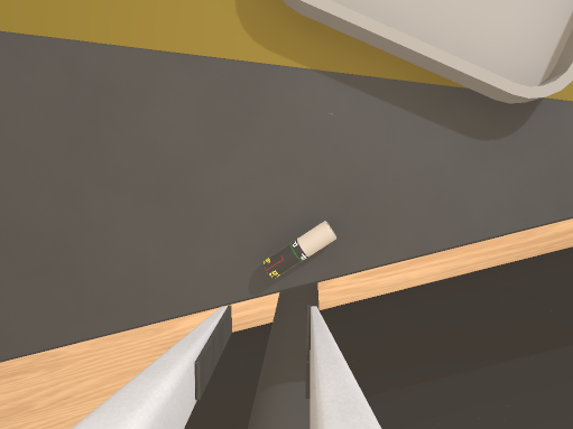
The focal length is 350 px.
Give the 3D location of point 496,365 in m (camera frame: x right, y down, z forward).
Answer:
(0.340, 0.243, 0.553)

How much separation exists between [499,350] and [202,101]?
24.70 inches

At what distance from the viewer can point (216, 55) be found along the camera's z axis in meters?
0.229

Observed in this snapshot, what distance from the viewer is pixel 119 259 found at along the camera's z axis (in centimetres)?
25.6

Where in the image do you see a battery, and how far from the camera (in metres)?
(299, 250), 0.231 metres

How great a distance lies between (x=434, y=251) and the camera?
0.239m

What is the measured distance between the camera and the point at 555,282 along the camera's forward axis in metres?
0.733

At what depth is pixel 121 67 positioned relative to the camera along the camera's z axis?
0.235 m

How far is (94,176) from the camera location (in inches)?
9.76

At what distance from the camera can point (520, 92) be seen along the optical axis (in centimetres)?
19.9

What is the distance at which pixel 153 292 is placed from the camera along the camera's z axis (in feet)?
0.847

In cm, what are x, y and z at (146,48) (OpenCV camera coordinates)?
(-8.9, -10.8, 23.2)
